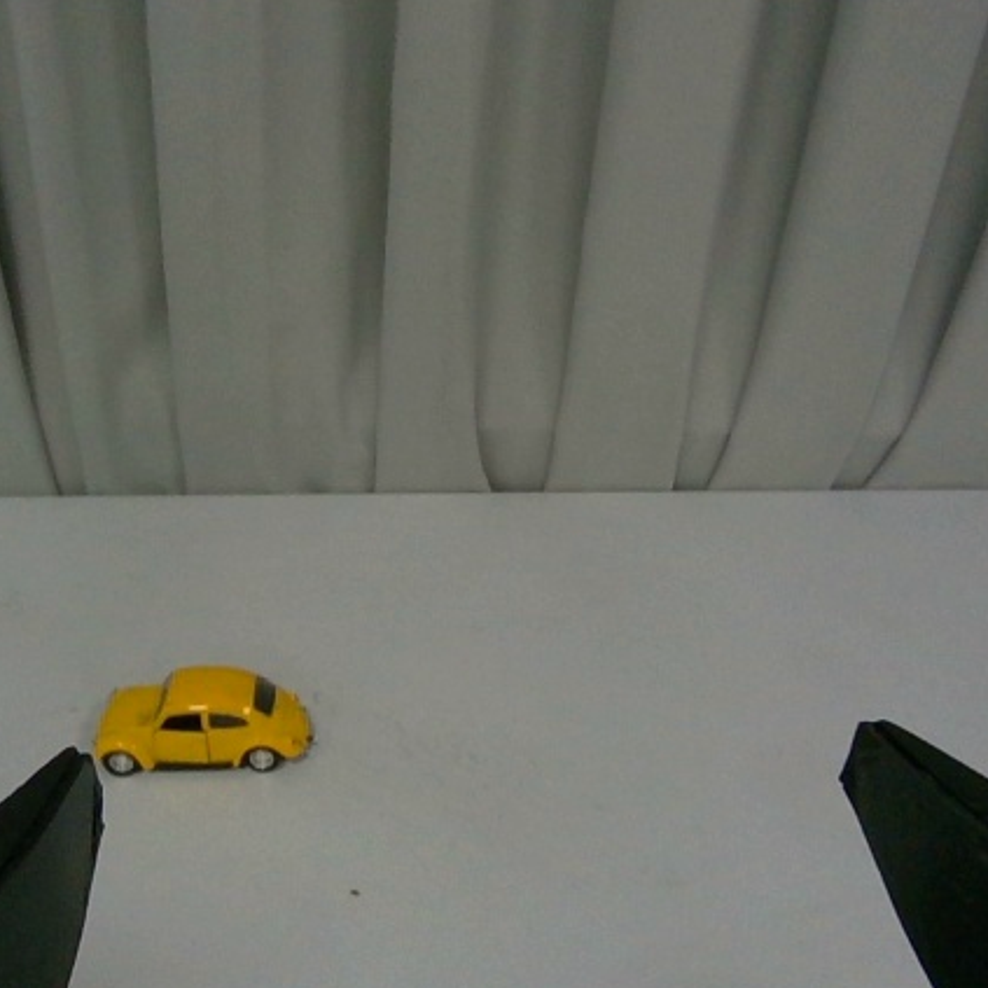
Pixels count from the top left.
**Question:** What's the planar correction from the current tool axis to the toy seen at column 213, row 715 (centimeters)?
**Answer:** Left 7.6 centimetres and down 21.5 centimetres

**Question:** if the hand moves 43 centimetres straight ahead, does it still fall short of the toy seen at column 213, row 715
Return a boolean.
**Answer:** False

